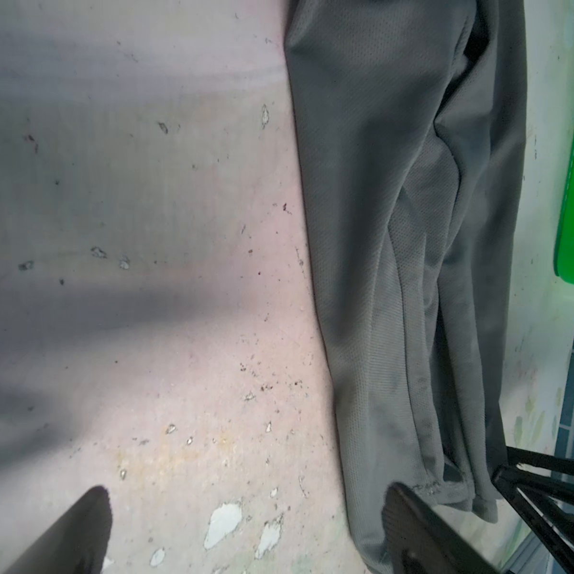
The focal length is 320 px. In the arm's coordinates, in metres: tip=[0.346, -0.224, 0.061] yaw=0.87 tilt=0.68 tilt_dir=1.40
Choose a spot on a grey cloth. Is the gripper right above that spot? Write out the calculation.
Grey cloth: pixel (408, 74)
Where the gripper would land: (172, 424)
Error right in the image ≈ 0.109 m
Error up in the image ≈ 0.145 m
Image right, in the arm's axes = (cos(yaw), sin(yaw)) = (cos(0.87), sin(0.87)) = (0.645, 0.764)
Image up, in the arm's axes = (-sin(yaw), cos(yaw)) = (-0.764, 0.645)
Move = error right · image right + error up · image up = 0.109 · (0.645, 0.764) + 0.145 · (-0.764, 0.645) = (-0.040, 0.177) m
Goal = tip + move = (0.346, -0.224) + (-0.040, 0.177) = (0.306, -0.047) m
Distance to move = √((-0.040)² + 0.177²) = 0.181 m
Lined up (within 0.02 m)? 0.181 ≥ 0.02, so no
